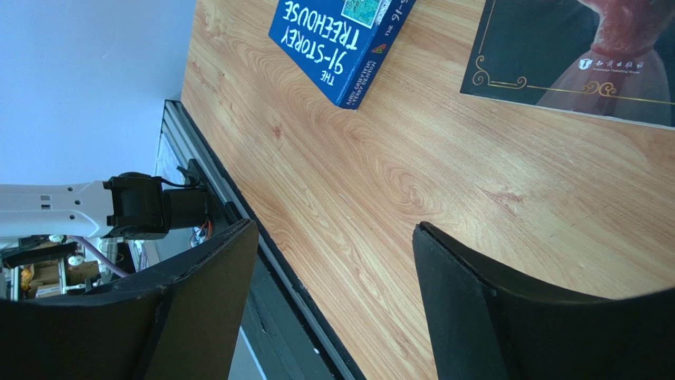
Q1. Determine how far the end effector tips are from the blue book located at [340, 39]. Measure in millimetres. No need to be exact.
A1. roughly 181 mm

